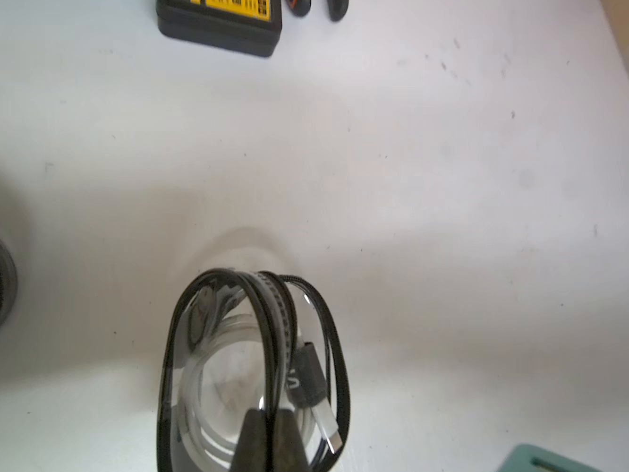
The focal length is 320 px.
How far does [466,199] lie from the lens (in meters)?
0.307

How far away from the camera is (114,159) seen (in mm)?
185

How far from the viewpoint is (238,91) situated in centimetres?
23.5

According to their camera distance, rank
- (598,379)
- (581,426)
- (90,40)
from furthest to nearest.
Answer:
1. (598,379)
2. (581,426)
3. (90,40)

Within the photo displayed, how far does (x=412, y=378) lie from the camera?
0.786 ft

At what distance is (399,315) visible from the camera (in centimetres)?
24.7

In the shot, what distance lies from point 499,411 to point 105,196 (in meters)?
0.321

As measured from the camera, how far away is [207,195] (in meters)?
0.206

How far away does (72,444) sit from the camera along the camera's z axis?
144mm

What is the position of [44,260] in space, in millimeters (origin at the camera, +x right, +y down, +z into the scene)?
(-151, 13, 156)

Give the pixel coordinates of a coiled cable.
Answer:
(308, 372)

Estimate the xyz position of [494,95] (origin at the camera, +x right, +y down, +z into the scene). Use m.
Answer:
(0.180, -0.134, 0.360)

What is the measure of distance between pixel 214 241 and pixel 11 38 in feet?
0.568

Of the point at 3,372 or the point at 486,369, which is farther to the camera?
the point at 486,369

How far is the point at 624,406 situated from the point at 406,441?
0.238m

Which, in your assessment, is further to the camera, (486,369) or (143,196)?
(486,369)

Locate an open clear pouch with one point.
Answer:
(209, 356)

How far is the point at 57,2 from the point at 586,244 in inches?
19.57

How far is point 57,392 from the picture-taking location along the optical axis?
0.480ft
